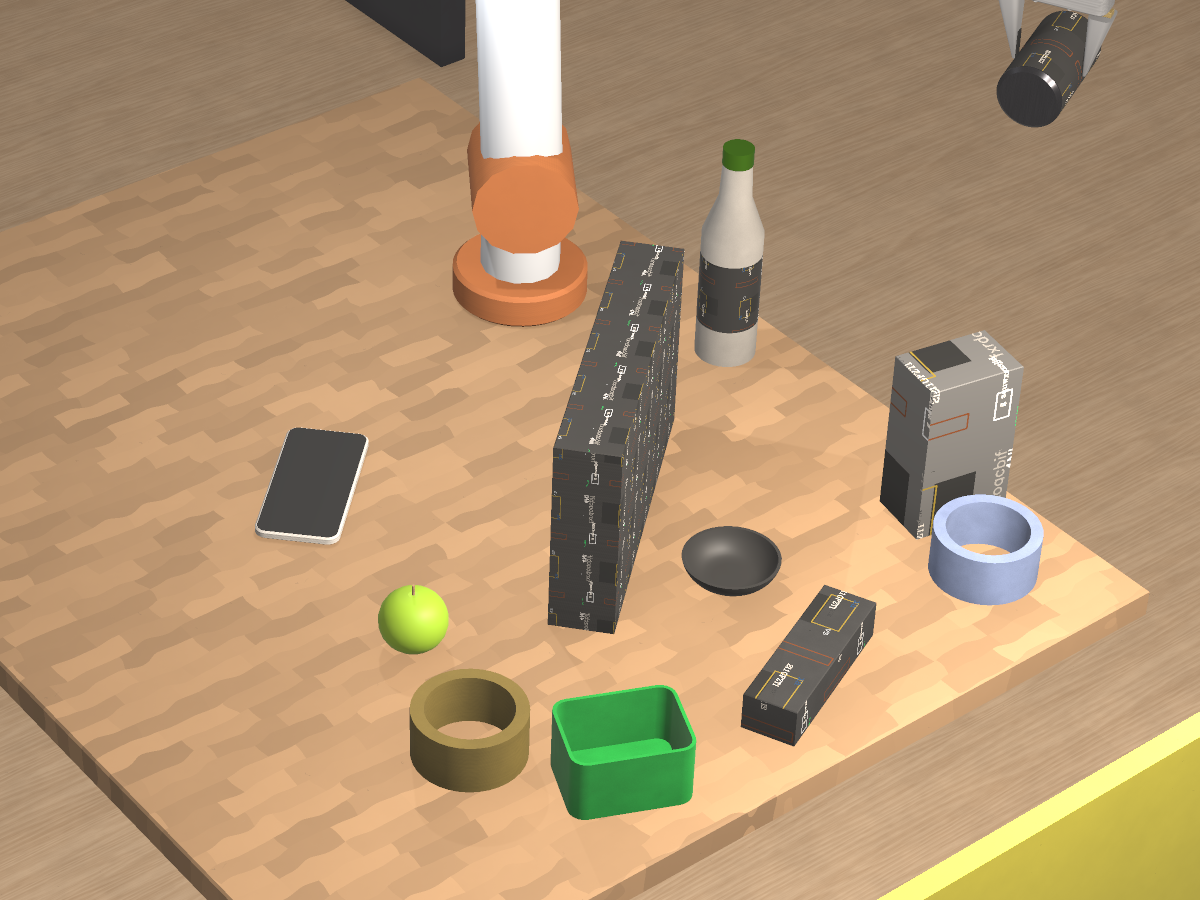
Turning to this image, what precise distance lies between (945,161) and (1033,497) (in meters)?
0.838

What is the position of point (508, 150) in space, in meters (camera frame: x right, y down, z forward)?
(-0.087, -0.286, 3.100)

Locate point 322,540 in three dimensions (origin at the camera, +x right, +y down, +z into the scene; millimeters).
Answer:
(-248, 81, 2907)

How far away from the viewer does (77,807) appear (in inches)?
149.18

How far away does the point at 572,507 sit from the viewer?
2750 millimetres

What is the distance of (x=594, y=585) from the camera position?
9.175 ft

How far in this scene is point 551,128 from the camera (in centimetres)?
310.1

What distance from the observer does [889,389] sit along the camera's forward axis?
14.791 feet

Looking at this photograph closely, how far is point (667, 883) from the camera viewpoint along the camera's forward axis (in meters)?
3.723

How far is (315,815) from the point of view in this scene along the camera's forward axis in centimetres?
263.3

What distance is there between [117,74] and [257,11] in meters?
0.293

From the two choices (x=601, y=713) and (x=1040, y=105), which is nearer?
(x=601, y=713)

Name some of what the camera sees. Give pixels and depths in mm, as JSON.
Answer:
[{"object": "can", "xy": [1045, 70], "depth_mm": 3074}, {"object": "box", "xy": [808, 665], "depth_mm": 2743}]

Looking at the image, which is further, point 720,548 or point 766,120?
point 766,120

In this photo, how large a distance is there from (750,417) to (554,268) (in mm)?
267

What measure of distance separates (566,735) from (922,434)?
44.6cm

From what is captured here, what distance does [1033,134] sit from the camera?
506.2 centimetres
